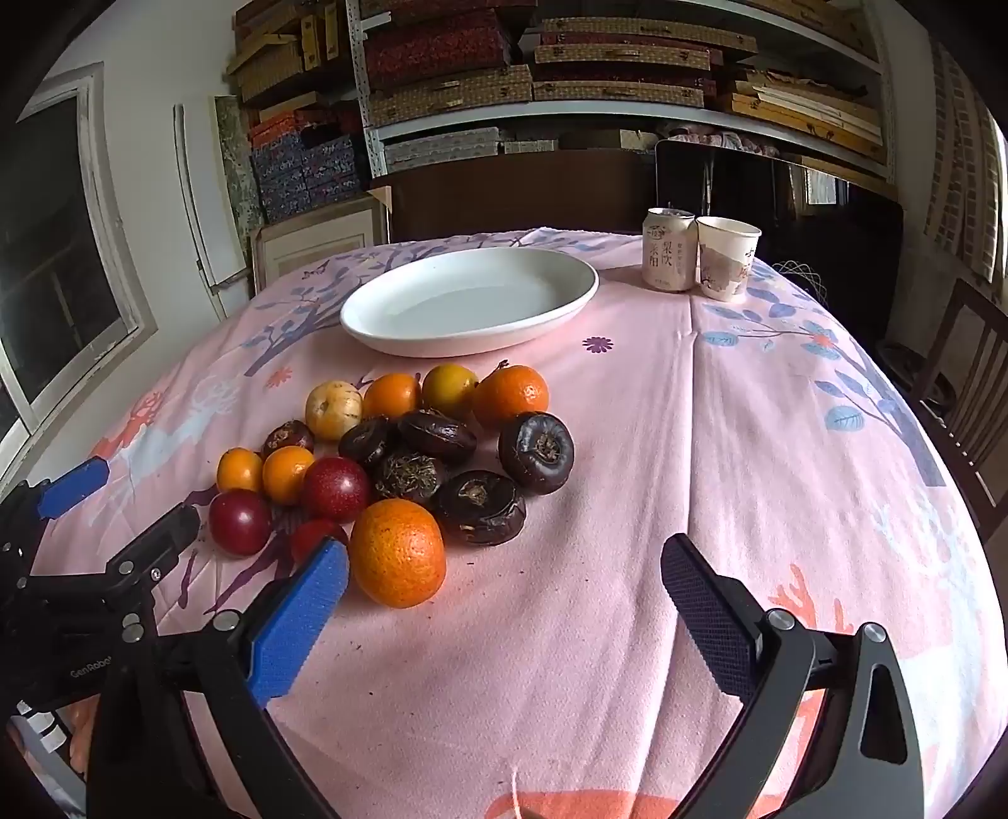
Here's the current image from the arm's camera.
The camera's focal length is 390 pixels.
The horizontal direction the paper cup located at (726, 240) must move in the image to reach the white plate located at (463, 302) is left.
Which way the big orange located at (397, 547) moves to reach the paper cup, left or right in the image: right.
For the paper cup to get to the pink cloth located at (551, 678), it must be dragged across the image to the left.
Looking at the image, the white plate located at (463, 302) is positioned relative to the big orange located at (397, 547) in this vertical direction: up.
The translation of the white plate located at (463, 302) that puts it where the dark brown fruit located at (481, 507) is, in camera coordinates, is 3cm right, 17cm down and 22cm back.
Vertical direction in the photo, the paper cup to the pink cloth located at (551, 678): down.
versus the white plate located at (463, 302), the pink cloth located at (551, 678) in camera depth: closer
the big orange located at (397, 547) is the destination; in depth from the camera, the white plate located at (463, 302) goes closer
